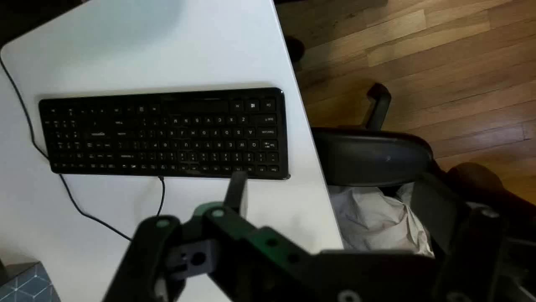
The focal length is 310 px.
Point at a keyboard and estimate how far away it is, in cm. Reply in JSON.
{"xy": [198, 133], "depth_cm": 48.1}
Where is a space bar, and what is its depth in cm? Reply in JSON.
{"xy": [215, 106], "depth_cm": 46.2}
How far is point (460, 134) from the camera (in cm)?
108.5
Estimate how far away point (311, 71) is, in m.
1.141
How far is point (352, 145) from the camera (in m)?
0.500
